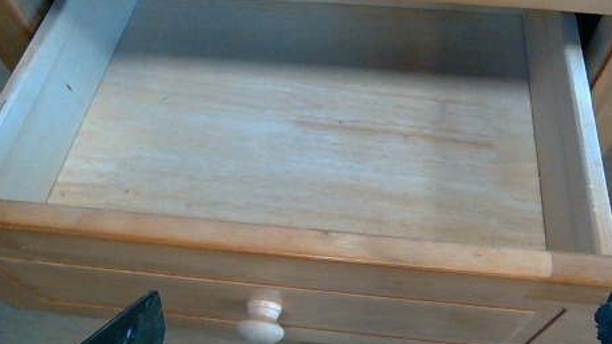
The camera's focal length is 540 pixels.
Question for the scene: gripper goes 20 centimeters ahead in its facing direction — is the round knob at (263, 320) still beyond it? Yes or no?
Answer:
No.
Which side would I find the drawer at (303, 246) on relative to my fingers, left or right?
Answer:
Left.
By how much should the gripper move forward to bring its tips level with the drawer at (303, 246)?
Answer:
9.9 centimeters.
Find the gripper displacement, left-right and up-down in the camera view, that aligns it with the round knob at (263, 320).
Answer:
Left by 4.1 centimeters; down by 12.1 centimeters.
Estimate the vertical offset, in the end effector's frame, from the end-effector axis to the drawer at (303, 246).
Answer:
Down by 6.0 centimeters.
